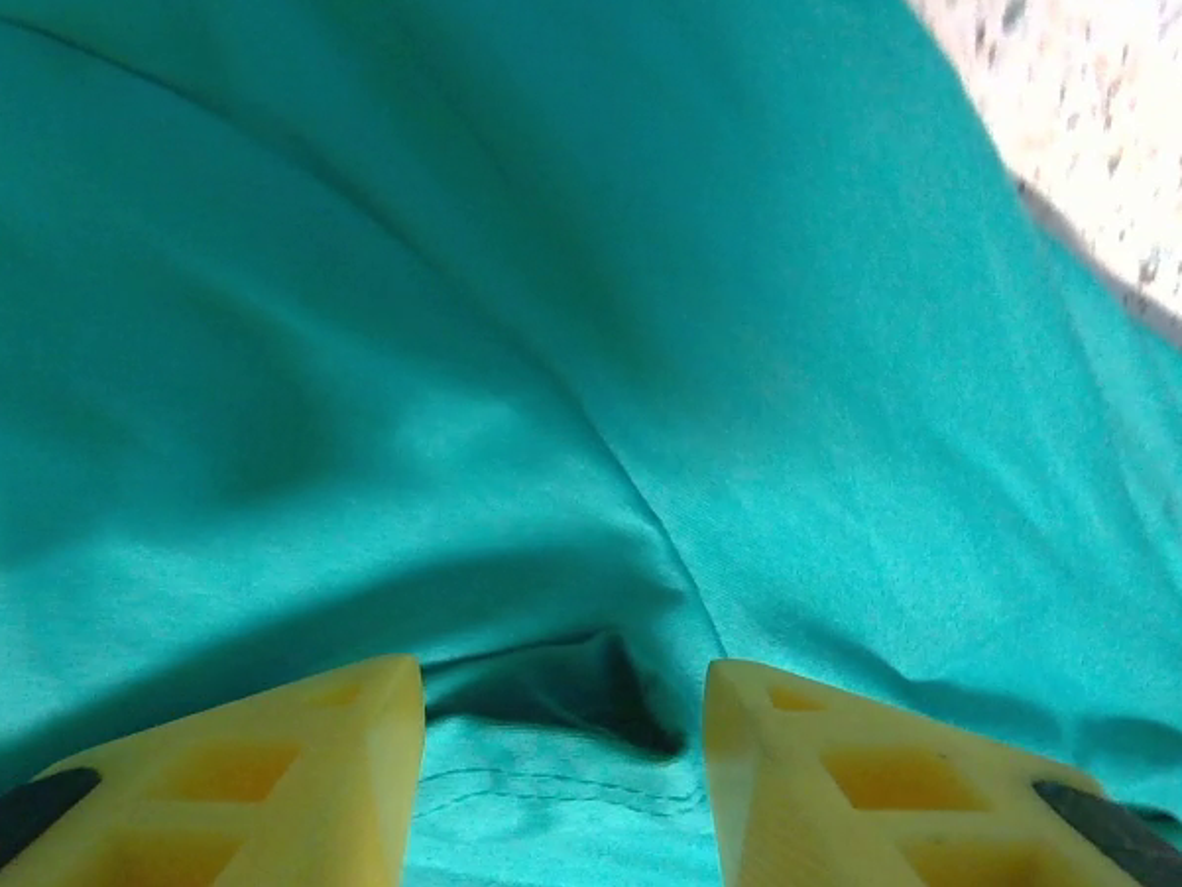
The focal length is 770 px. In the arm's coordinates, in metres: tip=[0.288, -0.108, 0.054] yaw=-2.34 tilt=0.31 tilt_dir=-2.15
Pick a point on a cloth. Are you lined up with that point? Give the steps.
Cloth: at (563, 323)
Where the gripper would land: (502, 553)
Gap right in the picture ≈ 0.012 m
Gap up in the picture ≈ 0.035 m
Picture right, in the arm's axes = (cos(yaw), sin(yaw)) = (cos(-2.34), sin(-2.34)) = (-0.696, -0.718)
Picture up, in the arm's axes = (-sin(yaw), cos(yaw)) = (0.718, -0.696)
Move = gap right × picture right + gap up × picture up = 0.012 × (-0.696, -0.718) + 0.035 × (0.718, -0.696) = (0.017, -0.033) m
New position = tip + move = (0.288, -0.108) + (0.017, -0.033) = (0.305, -0.141) m
Distance to move = √(0.017² + (-0.033)²) = 0.037 m
Lined up (within 0.02 m)? 0.037 ≥ 0.02, so no
